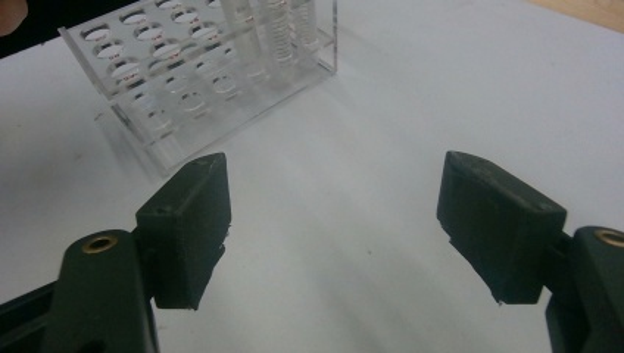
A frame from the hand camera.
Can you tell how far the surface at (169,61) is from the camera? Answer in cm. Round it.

Roughly 17 centimeters from the viewpoint.

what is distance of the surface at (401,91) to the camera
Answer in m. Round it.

It's roughly 0.24 meters from the lens.

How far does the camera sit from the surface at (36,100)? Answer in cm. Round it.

Around 27 centimeters.

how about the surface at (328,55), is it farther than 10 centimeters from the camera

Yes.

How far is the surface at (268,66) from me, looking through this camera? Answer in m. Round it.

I'd estimate 0.22 meters.

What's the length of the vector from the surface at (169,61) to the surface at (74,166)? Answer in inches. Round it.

About 5 inches apart.

